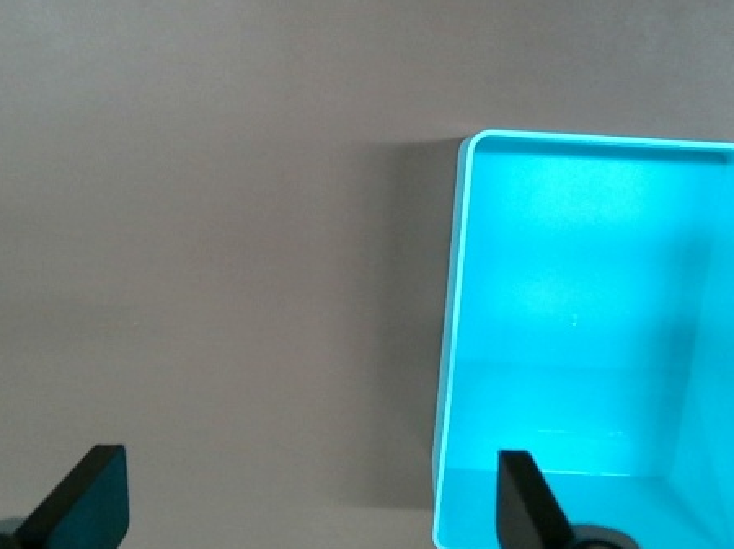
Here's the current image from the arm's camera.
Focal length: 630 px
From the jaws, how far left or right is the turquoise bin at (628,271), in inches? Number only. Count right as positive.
+9.1
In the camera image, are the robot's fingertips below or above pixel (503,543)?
Above
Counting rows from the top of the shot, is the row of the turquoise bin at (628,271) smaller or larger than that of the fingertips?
Smaller
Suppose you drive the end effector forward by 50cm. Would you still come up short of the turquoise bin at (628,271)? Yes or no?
No
